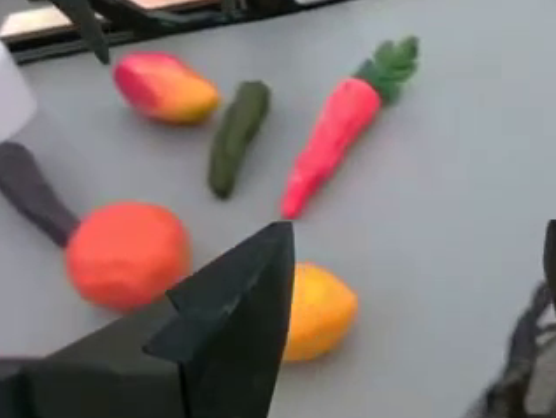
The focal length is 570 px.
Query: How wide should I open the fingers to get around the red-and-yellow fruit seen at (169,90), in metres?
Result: 0.059 m
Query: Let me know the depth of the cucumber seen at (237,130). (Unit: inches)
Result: 18.9 in
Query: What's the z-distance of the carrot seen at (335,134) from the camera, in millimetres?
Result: 455 mm
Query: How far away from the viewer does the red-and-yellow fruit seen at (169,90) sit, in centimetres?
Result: 50.6 cm
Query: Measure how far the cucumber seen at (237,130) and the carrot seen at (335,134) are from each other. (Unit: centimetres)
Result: 8.8 cm
